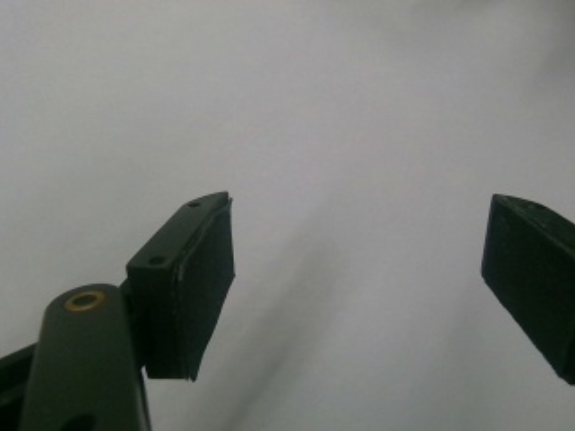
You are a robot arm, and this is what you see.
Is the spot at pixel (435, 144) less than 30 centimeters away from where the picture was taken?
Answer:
Yes
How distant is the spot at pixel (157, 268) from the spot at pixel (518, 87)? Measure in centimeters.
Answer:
24.7 centimeters
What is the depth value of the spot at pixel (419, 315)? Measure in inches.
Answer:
6.3 inches
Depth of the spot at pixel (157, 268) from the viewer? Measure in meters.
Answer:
0.073 meters
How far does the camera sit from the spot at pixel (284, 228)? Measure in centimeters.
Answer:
17.3 centimeters
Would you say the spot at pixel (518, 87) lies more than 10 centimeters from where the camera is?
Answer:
Yes
